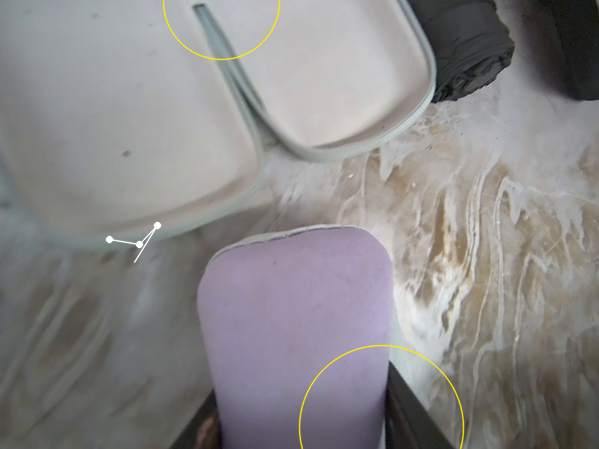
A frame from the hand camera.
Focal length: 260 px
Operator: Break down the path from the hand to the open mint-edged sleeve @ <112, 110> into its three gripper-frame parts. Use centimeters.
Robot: 9.1 centimeters to the left; 8.1 centimeters up; 6.3 centimeters forward
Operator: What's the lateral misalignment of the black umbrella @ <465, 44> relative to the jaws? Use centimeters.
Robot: 8.0 centimeters to the right
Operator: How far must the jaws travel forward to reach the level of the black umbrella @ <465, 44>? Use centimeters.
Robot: ~10.0 centimeters
